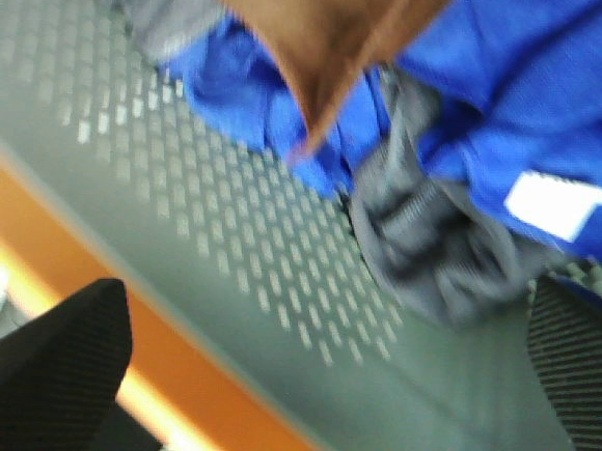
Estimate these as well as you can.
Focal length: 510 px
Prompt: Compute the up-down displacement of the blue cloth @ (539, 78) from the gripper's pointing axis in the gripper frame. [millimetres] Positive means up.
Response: +39

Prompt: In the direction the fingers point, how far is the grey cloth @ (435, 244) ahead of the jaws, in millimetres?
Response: 114

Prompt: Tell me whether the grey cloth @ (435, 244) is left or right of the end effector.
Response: right

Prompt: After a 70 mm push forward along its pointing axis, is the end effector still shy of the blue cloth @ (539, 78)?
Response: Yes.

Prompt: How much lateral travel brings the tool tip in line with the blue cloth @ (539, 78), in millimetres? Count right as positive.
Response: +82

